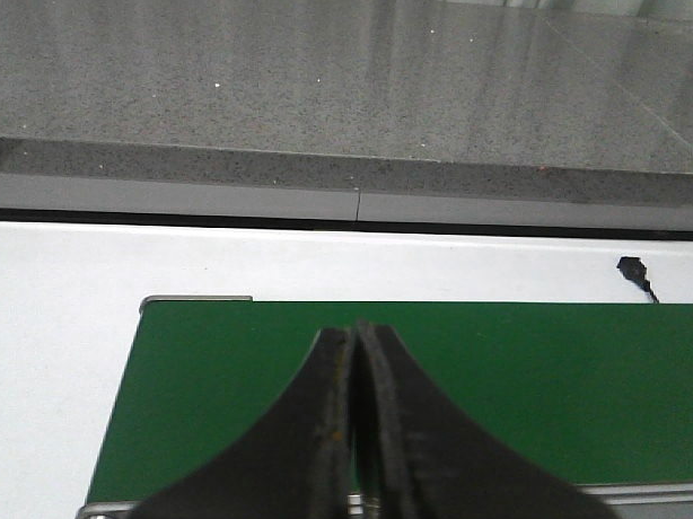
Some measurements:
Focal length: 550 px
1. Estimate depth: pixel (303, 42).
About 80.6 centimetres
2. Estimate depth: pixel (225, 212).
About 59.7 centimetres
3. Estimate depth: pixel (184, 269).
About 54.0 centimetres
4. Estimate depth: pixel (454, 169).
About 56.3 centimetres
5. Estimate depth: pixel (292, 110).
About 61.7 centimetres
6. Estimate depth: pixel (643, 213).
About 62.9 centimetres
